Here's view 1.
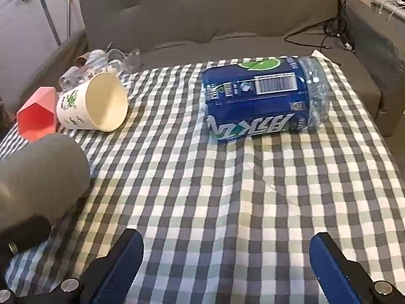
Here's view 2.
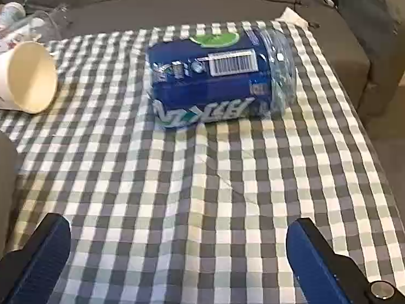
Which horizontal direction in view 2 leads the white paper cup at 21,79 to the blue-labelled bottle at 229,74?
right
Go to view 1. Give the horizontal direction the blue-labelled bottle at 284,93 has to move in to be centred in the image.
left
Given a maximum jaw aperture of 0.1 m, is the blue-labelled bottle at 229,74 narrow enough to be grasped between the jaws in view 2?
yes
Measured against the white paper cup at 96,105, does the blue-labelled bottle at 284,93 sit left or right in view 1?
right
